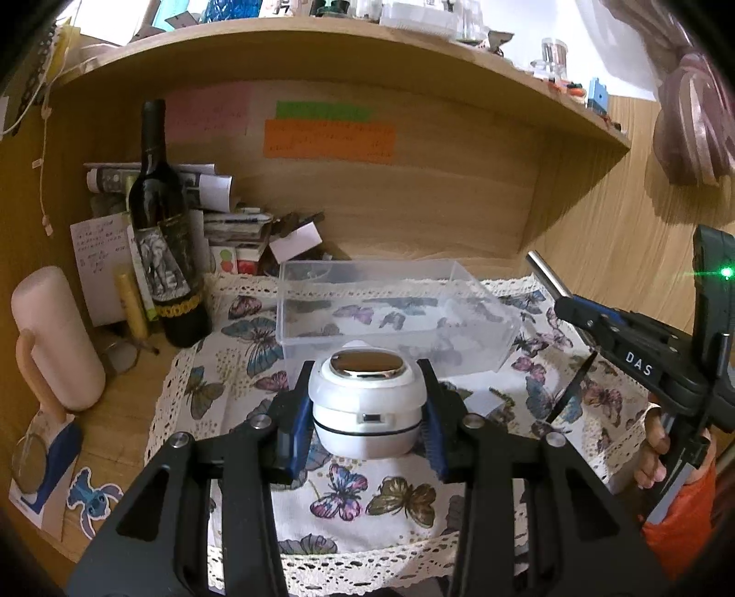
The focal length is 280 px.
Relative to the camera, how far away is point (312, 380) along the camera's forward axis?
0.092 meters

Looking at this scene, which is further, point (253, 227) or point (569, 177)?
point (569, 177)

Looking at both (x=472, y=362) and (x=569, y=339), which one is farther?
(x=569, y=339)

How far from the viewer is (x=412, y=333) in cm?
25.0

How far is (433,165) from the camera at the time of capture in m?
0.440

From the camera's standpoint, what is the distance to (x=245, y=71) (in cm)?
26.0

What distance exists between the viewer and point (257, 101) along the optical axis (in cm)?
32.8

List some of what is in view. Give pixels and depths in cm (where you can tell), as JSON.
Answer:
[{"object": "dark wine bottle", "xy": [163, 239], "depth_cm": 23.0}, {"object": "butterfly cloth", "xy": [349, 501], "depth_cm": 17.6}, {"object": "shiny oval cap", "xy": [367, 363], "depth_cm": 9.6}, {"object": "cylinder", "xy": [544, 273], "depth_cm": 20.9}, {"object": "pink mug", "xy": [53, 339]}, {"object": "clear plastic box", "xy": [391, 317]}]

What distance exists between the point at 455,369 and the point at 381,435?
0.806 ft

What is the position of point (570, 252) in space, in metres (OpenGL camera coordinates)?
(0.371, 0.080, -0.412)

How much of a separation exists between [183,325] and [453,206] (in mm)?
476

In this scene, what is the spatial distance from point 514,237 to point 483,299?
11.40 inches

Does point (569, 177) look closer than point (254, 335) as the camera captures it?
No

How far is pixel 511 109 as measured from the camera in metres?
0.333

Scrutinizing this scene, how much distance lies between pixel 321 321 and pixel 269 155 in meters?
0.268

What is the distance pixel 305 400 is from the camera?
0.087 m

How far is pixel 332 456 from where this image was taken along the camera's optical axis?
0.211 meters

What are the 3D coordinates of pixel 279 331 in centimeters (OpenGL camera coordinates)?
(-7.6, -3.1, -23.4)
